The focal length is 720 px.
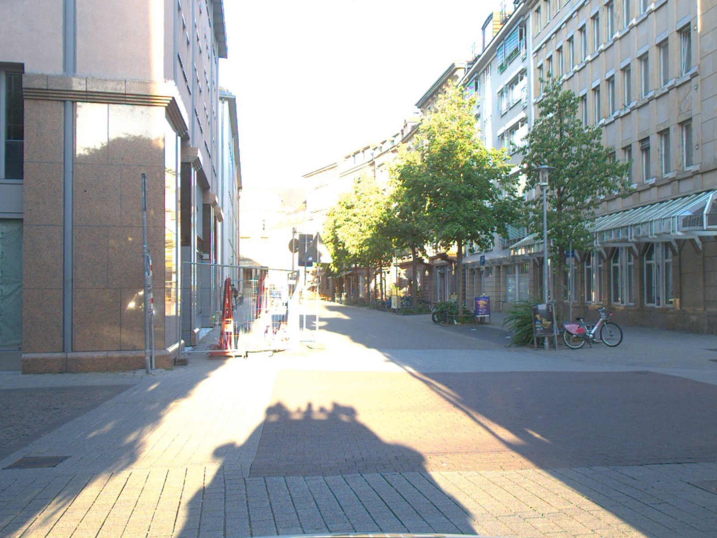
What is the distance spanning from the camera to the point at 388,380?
1256 cm

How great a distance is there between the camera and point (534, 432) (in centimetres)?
822

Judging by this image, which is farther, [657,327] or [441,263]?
[441,263]

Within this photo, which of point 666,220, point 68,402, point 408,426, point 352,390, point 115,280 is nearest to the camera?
point 408,426

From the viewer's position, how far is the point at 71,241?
13.9m

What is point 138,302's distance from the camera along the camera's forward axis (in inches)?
560

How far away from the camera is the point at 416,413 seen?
940cm

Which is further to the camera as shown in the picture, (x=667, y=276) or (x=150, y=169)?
(x=667, y=276)

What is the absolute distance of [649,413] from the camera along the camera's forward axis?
910 centimetres

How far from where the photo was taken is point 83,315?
13.9 meters

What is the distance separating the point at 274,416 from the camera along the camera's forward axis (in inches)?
362

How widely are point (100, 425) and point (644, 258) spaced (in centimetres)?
2344

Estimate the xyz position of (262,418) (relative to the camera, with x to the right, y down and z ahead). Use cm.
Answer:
(-121, 180, 911)

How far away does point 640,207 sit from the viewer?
2696cm

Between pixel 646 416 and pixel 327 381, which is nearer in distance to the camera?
pixel 646 416

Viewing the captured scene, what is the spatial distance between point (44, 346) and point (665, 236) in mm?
18696

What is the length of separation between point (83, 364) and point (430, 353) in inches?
352

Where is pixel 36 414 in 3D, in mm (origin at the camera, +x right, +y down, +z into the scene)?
(-4299, 1850, 9623)

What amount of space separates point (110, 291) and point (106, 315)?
1.47 feet

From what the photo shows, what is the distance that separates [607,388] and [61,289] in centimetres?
1004

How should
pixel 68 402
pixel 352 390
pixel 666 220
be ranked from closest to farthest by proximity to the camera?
pixel 68 402
pixel 352 390
pixel 666 220

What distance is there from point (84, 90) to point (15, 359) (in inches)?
202

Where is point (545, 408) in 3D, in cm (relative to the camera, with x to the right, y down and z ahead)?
(248, 176, 964)
